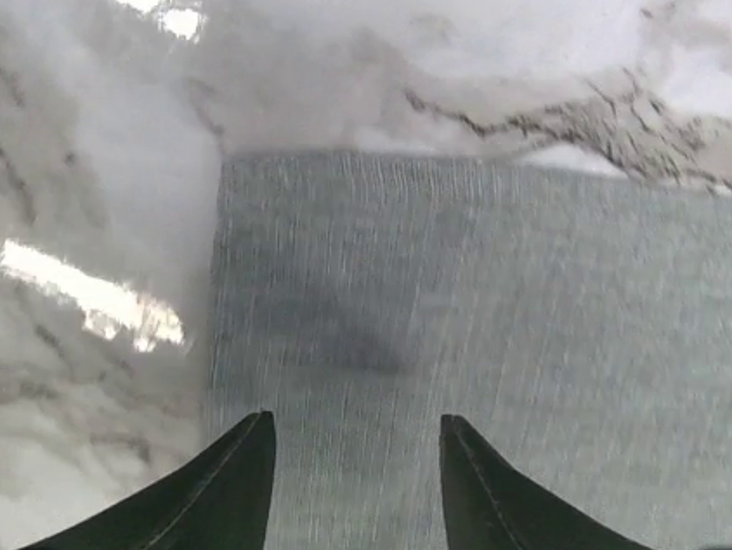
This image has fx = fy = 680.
Question: Please estimate the fingertips' distance from the grey napkin @ x=701, y=365.
Answer: 9.3 cm

